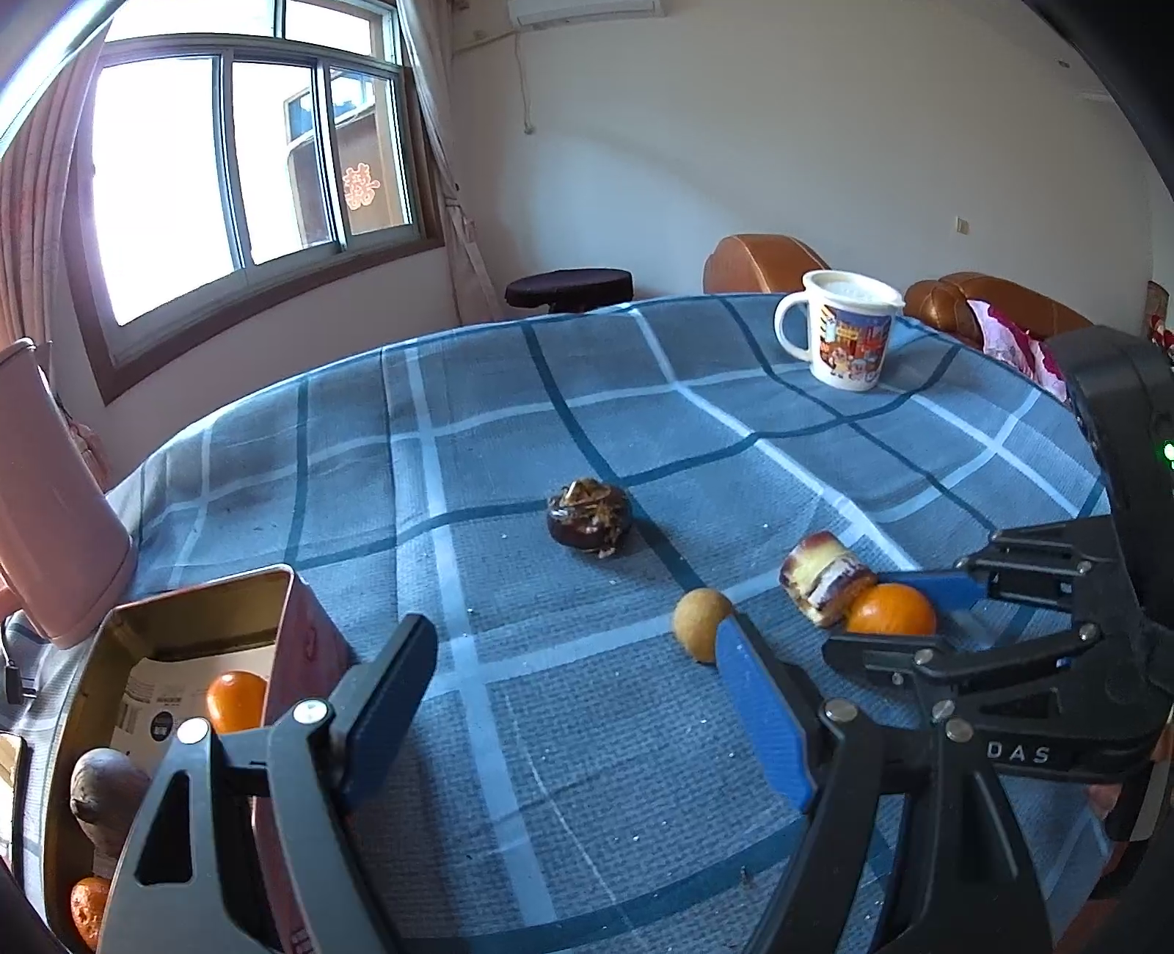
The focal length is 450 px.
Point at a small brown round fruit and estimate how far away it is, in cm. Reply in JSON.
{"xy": [698, 610], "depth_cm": 15.9}
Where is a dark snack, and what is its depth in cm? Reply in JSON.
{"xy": [588, 518], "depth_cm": 20.9}
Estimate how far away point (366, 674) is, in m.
0.09
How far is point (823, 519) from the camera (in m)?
0.22
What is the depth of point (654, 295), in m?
2.26
